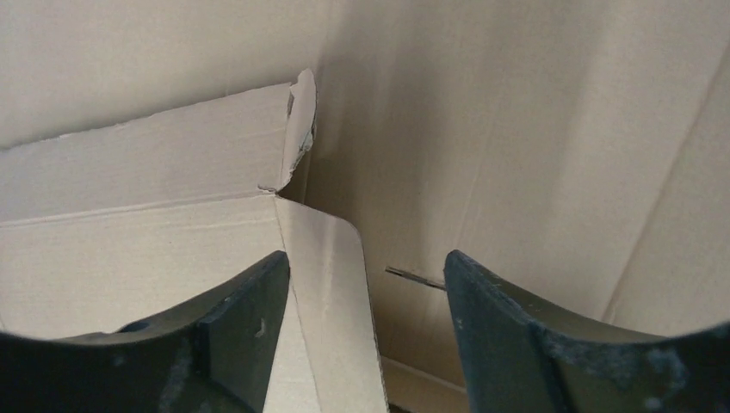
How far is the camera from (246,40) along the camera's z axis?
21.3 cm

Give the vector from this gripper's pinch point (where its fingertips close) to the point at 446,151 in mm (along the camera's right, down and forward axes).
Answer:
(43, -50, 51)

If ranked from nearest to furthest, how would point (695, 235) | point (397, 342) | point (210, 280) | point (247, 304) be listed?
point (247, 304), point (695, 235), point (210, 280), point (397, 342)

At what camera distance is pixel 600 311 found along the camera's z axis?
0.197 meters

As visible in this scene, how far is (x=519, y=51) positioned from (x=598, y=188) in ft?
0.256

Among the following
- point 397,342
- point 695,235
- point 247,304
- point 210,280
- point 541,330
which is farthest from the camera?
point 397,342

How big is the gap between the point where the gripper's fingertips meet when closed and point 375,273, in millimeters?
84

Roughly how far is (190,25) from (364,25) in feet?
0.355

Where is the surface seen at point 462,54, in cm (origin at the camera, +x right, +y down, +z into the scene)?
(4.7, -7.7, 18.4)

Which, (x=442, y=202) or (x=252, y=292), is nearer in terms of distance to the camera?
(x=252, y=292)

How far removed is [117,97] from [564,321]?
28.9 cm

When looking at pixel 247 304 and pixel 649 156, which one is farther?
pixel 649 156

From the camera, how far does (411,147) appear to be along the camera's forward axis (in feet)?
0.671

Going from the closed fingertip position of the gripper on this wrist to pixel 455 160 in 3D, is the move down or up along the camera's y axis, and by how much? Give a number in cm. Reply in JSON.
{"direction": "up", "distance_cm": 4.5}

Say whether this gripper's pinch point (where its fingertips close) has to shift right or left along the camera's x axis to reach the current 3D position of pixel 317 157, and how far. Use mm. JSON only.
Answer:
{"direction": "left", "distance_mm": 30}

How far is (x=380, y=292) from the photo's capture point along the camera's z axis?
23.2cm

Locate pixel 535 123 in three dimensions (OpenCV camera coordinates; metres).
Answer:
(0.082, -0.043, 0.184)

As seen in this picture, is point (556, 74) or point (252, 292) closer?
point (252, 292)

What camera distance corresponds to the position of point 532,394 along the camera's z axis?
0.226 feet

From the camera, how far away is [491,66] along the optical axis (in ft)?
0.597

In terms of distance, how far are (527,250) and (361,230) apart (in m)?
0.095

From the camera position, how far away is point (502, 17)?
0.571 feet

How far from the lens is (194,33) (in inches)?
8.67

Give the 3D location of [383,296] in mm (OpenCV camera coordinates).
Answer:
(9, 53, 232)

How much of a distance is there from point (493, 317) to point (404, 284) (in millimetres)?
138

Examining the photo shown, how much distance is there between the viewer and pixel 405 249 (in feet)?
0.727

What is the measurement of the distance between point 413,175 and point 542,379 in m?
0.152
